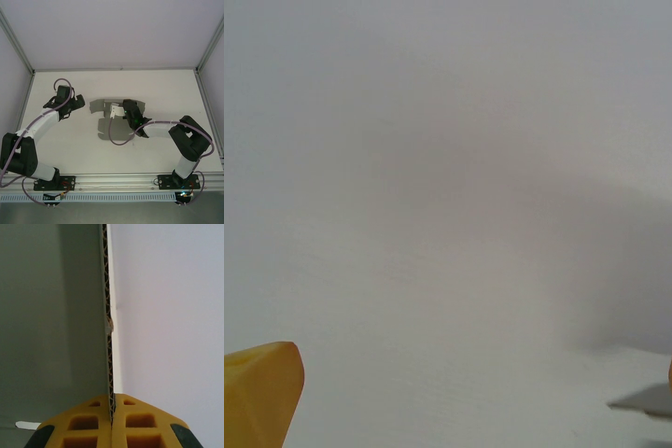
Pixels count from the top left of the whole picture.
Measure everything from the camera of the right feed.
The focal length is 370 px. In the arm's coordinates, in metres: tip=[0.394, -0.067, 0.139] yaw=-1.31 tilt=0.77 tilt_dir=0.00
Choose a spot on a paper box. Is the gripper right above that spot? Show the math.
Paper box: at (642, 402)
Spot straight below the gripper: (439, 343)
Offset right in the picture ≈ 0.124 m
Offset up in the picture ≈ -0.035 m
Picture right, in the arm's axes = (cos(yaw), sin(yaw)) = (cos(-1.31), sin(-1.31)) = (0.258, -0.966)
Picture up, in the arm's axes = (-sin(yaw), cos(yaw)) = (0.966, 0.258)
Move = offset right · picture right + offset up · picture up = 0.124 · (0.258, -0.966) + (-0.035) · (0.966, 0.258) = (-0.002, -0.129) m
New position = tip + move = (0.394, -0.067) + (-0.002, -0.129) = (0.392, -0.196) m
Length of the move = √((-0.002)² + (-0.129)²) = 0.129 m
Lined up (within 0.02 m)? 0.129 ≥ 0.02, so no
